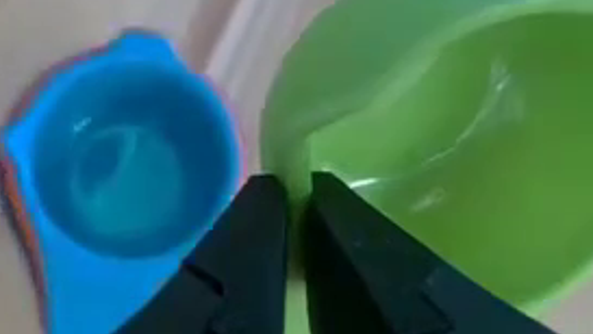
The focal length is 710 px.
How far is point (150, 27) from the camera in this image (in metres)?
0.307

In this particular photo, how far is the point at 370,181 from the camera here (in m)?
0.143

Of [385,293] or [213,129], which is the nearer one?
[385,293]

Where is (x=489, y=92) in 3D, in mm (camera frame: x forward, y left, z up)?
(140, -37, 15)

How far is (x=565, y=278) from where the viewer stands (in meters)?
0.136

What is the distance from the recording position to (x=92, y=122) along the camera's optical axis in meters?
0.240

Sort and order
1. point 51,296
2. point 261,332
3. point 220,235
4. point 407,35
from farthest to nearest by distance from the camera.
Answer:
1. point 51,296
2. point 407,35
3. point 220,235
4. point 261,332

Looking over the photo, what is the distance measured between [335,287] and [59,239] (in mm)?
153

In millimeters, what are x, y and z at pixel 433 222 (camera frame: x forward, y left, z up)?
(144, -26, -10)

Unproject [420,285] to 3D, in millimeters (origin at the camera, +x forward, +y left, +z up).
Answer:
(73, -12, -11)

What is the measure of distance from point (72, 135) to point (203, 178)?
0.047 meters

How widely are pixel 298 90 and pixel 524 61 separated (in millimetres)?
47

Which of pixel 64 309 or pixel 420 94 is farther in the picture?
pixel 64 309

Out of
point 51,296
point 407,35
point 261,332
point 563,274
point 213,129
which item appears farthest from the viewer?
point 213,129

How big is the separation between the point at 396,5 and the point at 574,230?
2.18 inches

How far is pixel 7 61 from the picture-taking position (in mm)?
286

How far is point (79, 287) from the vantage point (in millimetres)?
213

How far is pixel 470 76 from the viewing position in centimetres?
13.7

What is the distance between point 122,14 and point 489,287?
22.2cm

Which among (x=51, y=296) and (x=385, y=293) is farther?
(x=51, y=296)

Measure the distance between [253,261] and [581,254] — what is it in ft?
0.270

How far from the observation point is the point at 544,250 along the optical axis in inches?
5.44

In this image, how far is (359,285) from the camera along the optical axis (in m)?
0.074
